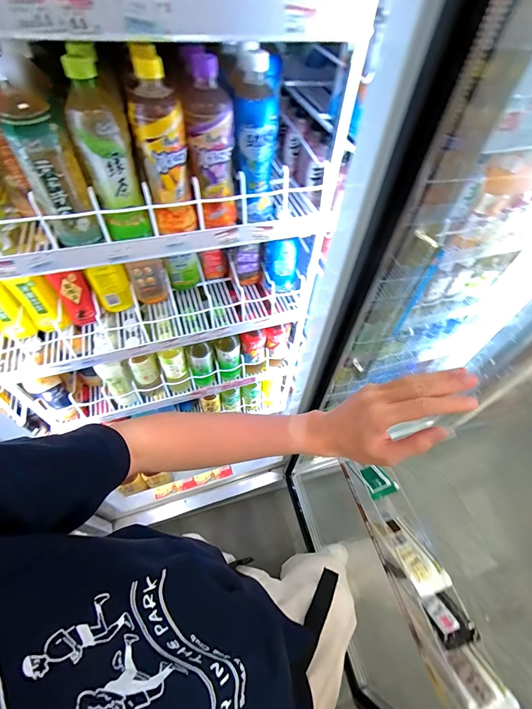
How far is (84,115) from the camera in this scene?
37.5 cm

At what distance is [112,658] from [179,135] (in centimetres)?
54.4

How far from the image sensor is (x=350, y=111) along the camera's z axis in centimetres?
46.8

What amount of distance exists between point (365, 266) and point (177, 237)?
0.296m

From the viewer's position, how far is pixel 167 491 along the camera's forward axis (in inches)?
45.81

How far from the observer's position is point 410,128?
29.1 centimetres

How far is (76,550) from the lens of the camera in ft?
0.811

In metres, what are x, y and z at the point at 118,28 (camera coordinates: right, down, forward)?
(-0.145, -0.320, 0.301)

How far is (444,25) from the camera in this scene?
0.783ft

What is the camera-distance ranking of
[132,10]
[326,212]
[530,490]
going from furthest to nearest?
[530,490] → [326,212] → [132,10]

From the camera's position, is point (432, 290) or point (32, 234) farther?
point (432, 290)

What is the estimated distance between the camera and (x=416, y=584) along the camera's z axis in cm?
37.6

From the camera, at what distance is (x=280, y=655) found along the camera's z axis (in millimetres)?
340

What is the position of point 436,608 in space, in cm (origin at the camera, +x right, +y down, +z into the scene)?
(20.8, 31.1, 37.4)

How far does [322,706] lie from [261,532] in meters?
0.987

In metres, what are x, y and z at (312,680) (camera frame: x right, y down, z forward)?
(0.066, 0.459, 0.432)

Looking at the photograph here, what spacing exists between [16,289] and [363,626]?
1530 mm

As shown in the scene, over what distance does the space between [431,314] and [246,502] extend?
1.082 meters

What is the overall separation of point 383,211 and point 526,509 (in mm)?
1771

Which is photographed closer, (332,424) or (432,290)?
(332,424)

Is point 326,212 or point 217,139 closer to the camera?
point 217,139

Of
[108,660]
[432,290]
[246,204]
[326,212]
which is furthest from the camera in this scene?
[432,290]

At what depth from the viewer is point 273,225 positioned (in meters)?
0.531
